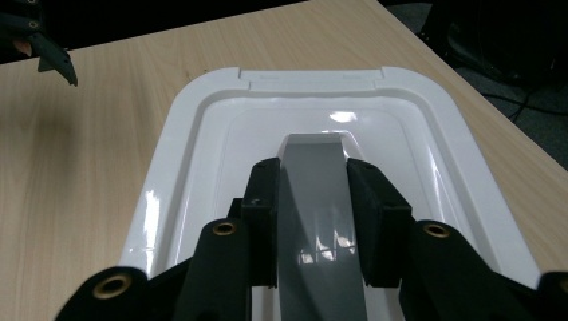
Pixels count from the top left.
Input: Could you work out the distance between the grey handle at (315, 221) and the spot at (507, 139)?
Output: Looks like 0.343 meters.
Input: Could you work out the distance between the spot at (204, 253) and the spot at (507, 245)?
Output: Looks like 0.106 meters.
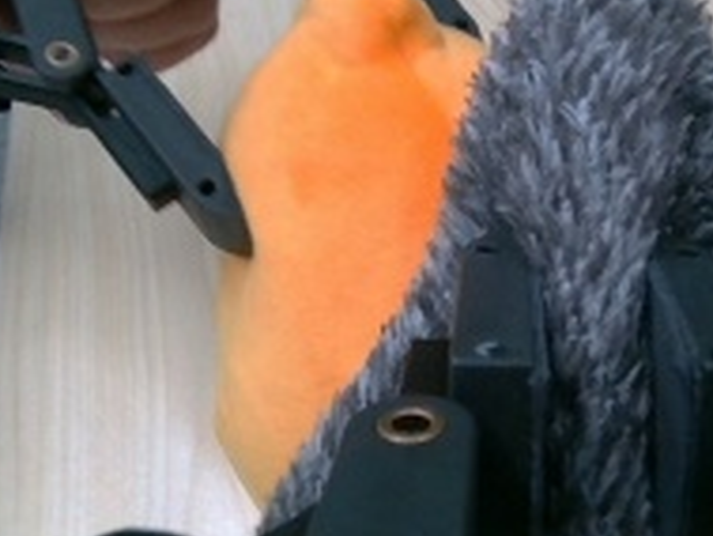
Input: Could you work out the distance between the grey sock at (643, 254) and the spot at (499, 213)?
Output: Looks like 0.018 meters.
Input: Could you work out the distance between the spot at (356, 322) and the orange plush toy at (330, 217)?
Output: Looks like 0.021 meters.
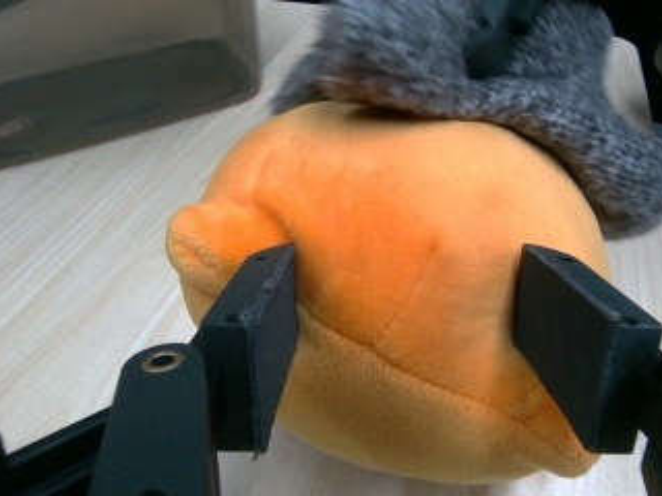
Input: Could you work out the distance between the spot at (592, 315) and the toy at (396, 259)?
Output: Looks like 0.034 meters.
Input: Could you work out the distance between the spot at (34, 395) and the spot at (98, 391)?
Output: Looks like 0.025 meters.
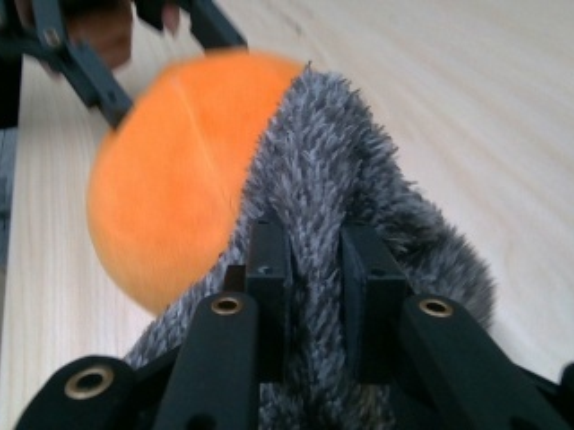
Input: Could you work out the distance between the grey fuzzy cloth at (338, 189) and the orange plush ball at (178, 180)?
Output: Looks like 0.050 meters.
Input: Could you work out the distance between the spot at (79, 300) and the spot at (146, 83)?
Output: Looks like 0.213 meters.
